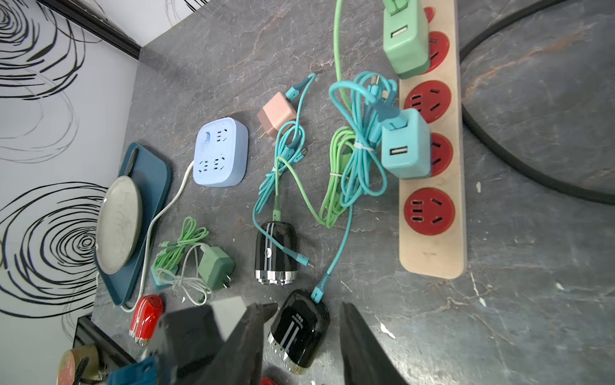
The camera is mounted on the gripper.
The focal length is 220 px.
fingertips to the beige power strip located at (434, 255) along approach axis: 7.1 centimeters
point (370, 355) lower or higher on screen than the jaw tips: lower
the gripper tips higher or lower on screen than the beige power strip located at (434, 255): lower
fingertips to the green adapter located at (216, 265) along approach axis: 16.5 centimeters
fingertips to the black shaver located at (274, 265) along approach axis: 12.4 centimeters
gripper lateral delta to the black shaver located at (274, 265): 3.2 centimeters to the left
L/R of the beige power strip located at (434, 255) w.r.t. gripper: right
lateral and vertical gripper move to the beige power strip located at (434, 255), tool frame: 10.6 centimeters to the right and 3.2 centimeters down
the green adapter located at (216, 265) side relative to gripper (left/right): left
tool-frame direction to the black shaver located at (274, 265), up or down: down
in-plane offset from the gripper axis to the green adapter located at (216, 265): 12.1 centimeters to the left and 13.5 centimeters down
